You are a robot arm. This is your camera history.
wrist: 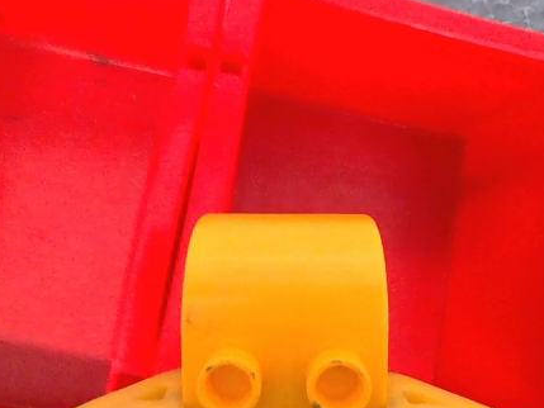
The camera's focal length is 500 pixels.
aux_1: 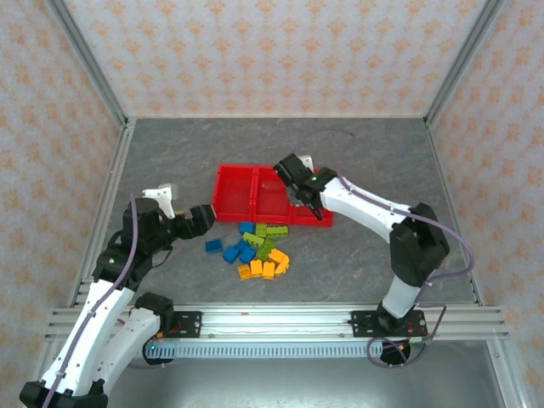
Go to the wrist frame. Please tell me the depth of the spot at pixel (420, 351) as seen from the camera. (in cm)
Estimated at 20.8 cm.
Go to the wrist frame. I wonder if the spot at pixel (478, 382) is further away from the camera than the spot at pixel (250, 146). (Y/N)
N.
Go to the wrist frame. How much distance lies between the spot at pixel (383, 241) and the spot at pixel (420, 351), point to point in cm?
~5.0 cm
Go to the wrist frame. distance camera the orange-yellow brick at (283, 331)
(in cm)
The camera is 7.3 cm from the orange-yellow brick at (283, 331).
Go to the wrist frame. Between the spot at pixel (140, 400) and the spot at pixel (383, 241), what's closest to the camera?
It looks like the spot at pixel (140, 400) is nearer.
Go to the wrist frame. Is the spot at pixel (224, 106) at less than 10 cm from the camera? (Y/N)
N.
